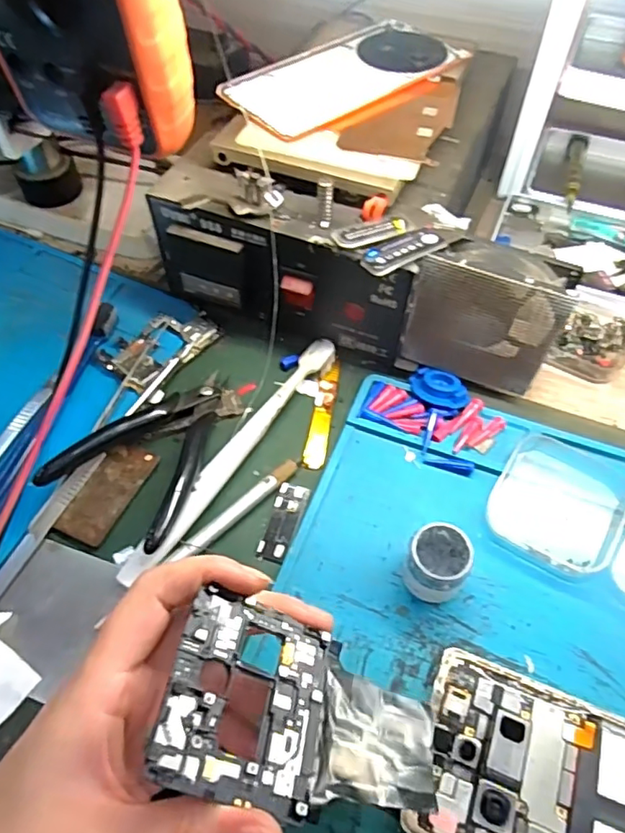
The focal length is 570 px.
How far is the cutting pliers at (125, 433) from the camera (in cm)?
31.5
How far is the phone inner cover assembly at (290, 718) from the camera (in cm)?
20.8
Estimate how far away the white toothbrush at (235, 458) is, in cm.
32.2
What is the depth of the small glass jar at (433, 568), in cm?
27.5
